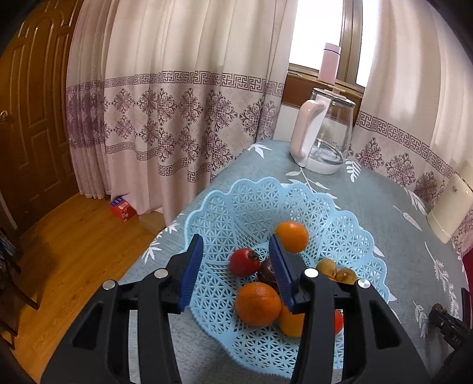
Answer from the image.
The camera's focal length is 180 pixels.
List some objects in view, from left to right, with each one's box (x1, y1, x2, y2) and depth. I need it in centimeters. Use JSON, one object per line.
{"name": "beige patterned curtain", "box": [67, 0, 297, 224], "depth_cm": 59.8}
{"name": "red box", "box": [110, 196, 136, 222], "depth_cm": 106.3}
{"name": "blue plastic basket", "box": [184, 178, 389, 378], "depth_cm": 21.1}
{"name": "red tomato", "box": [230, 248, 260, 277], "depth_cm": 16.1}
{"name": "orange fruit", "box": [235, 282, 281, 327], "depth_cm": 11.8}
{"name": "brown round fruit", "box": [257, 257, 279, 293], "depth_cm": 14.7}
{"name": "orange fruit", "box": [274, 221, 309, 253], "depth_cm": 19.0}
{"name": "orange fruit", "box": [279, 303, 304, 337], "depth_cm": 11.3}
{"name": "glass electric kettle", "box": [290, 88, 355, 175], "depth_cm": 37.5}
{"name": "brown round fruit", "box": [315, 258, 336, 279], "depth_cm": 16.9}
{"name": "pink bottle", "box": [318, 43, 341, 85], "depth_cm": 45.4}
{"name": "brown round fruit", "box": [335, 268, 358, 284], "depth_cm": 15.2}

